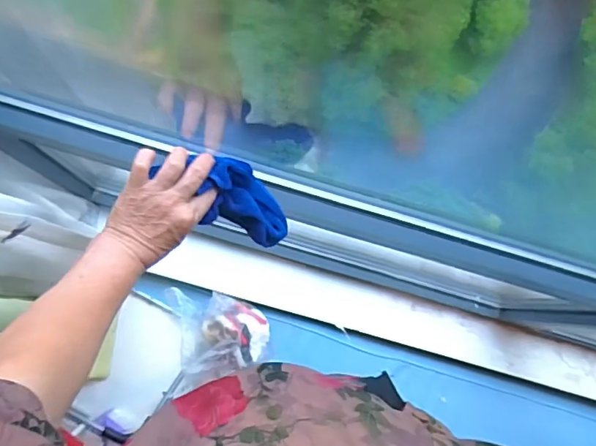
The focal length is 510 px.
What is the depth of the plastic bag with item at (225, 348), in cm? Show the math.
Endpoints: (176, 287), (176, 397)
Physical span: about 24.2 cm
Span in pixels = 397 - 287 = 110 px
Depth = focal length * physical span / span in pixels = 510 * 24.2 / 110 = 112.2 cm
